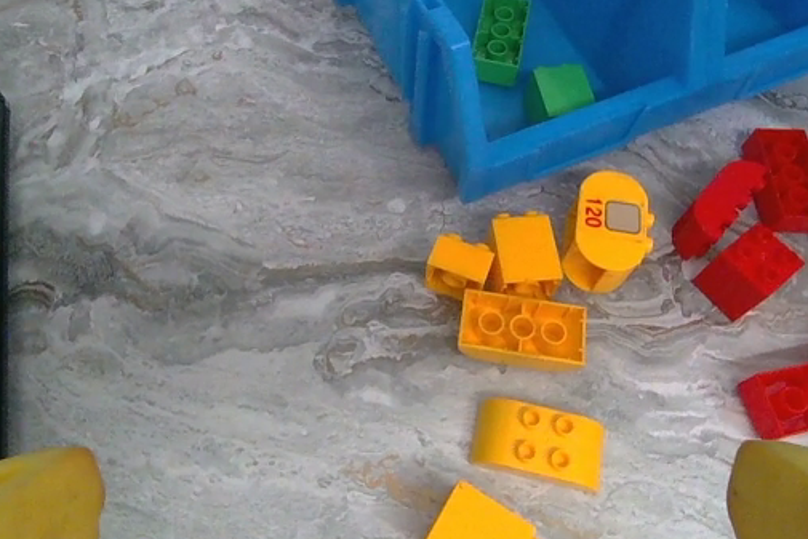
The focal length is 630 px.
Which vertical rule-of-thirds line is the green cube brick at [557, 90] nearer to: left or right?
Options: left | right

right

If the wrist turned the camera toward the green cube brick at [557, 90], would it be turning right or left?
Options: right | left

right

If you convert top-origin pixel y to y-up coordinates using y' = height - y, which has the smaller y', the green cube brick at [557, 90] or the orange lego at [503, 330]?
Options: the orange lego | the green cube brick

the orange lego

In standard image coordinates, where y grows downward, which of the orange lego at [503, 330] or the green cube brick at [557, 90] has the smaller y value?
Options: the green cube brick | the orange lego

the green cube brick

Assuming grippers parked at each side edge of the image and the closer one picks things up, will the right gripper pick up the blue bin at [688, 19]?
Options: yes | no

yes

